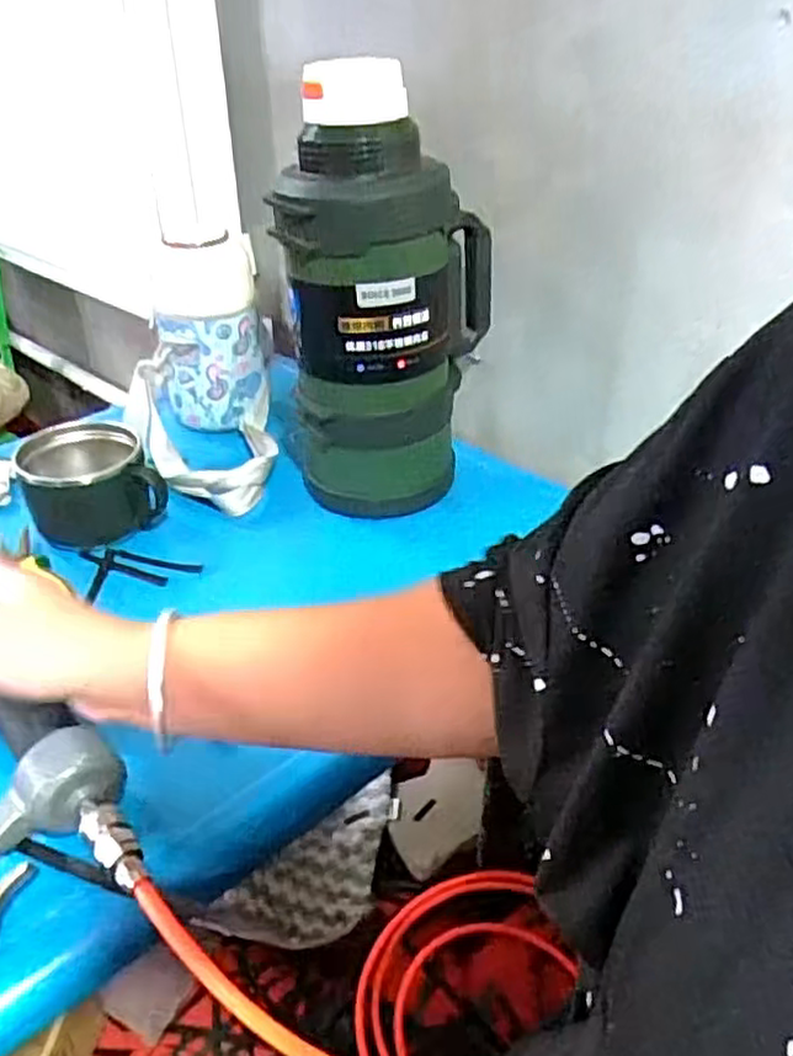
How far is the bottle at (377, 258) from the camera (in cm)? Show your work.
Edge pixels: (354, 58), (412, 514)
Physical size ~ 40.5 cm
Apparent size = sqrt((412 - 354)**2 + (514 - 58)**2) = 460 px
Focal length ~ 780 px
Distance = focal length * physical size / apparent size = 780 * 40.5 / 460 = 68.7 cm
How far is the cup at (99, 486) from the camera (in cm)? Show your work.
Edge pixels: (18, 485), (166, 485)
Physical size ~ 13.6 cm
Apparent size = 166 - 18 = 148 px
Distance = focal length * physical size / apparent size = 780 * 13.6 / 148 = 71.7 cm
